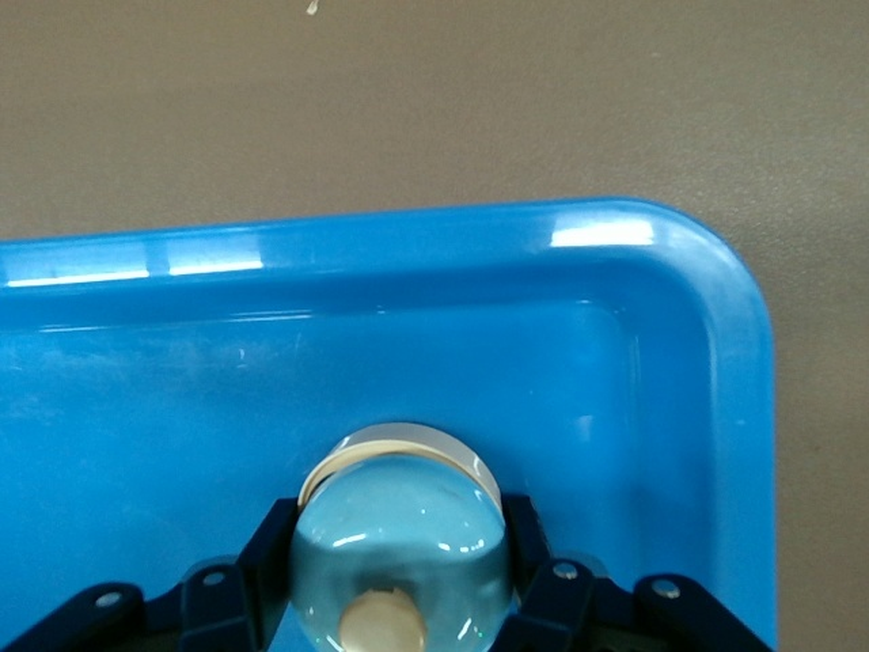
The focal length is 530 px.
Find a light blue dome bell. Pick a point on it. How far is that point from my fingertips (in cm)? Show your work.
Where the fingertips would meet: at (403, 519), depth ≈ 16.4 cm
Light blue dome bell: at (401, 537), depth ≈ 12.3 cm
Ahead = object depth − fingertip depth = 12.3 − 16.4 = -4.1 cm
Right of the fingertips ≈ 0.2 cm
Down from the fingertips ≈ -1.1 cm
Straight-line distance = √(ahead² + right² + down²) = √((-4.1)² + 0.2² + (-1.1)²) = 4.2 cm
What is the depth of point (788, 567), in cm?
15.2
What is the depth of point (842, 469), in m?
0.148
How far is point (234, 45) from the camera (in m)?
0.154
